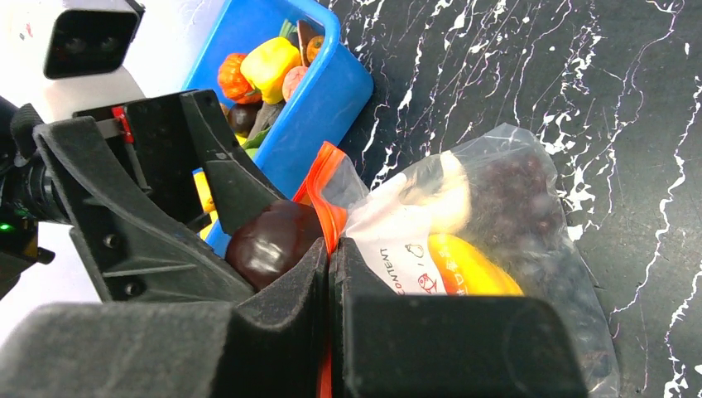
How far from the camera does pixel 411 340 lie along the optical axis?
32 millimetres

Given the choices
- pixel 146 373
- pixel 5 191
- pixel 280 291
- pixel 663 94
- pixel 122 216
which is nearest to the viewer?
pixel 146 373

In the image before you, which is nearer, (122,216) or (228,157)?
(122,216)

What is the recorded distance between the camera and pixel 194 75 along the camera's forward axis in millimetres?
601

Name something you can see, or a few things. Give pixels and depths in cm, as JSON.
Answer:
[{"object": "dark fruit", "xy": [266, 239], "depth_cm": 17.8}, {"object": "zipper strip", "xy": [328, 177], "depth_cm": 18.5}]

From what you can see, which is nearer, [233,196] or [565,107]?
[233,196]

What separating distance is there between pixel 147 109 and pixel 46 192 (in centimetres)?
8.3

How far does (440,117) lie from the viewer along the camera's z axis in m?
0.42

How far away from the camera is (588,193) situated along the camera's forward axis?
313mm

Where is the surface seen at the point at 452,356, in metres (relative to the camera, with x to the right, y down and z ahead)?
(0.009, 0.013, 0.030)

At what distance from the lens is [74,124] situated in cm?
16.2

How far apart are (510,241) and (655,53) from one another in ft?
0.65

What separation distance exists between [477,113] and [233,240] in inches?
12.27

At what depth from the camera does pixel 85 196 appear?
16.9 centimetres

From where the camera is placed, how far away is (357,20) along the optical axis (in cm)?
55.0

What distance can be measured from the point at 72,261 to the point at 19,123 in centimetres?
55.1

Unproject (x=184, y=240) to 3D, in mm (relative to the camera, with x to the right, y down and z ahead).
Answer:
(-81, 18, 172)

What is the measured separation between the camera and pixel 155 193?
21.1 centimetres
